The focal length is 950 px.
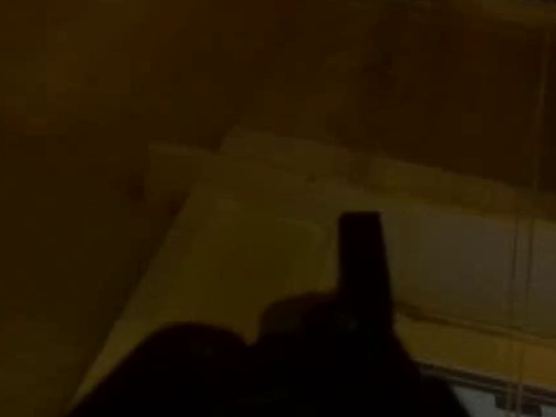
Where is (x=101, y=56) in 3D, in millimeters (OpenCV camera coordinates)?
(-145, -126, 785)

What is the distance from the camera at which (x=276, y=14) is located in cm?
88.9

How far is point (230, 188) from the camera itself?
61.6cm

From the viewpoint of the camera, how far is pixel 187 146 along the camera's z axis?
0.63m

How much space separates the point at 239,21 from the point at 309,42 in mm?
71

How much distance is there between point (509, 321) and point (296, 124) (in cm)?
21.8

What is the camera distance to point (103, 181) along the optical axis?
0.64 metres

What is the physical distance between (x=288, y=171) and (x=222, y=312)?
0.402 feet

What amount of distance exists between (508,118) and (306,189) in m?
0.24

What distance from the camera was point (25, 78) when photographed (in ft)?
2.44

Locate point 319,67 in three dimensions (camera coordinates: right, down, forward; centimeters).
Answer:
(3.6, -12.1, 80.6)

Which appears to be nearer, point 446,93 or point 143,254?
point 143,254

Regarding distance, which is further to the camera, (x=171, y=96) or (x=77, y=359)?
(x=171, y=96)

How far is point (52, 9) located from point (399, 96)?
0.32 metres

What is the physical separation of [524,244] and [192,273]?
20.8cm

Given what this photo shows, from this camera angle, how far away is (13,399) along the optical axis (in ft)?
1.60

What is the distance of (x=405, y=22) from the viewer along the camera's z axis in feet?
2.99

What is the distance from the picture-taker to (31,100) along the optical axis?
28.35 inches

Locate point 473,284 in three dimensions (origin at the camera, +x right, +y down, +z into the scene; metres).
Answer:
(0.127, 0.049, 0.614)

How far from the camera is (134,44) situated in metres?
0.81
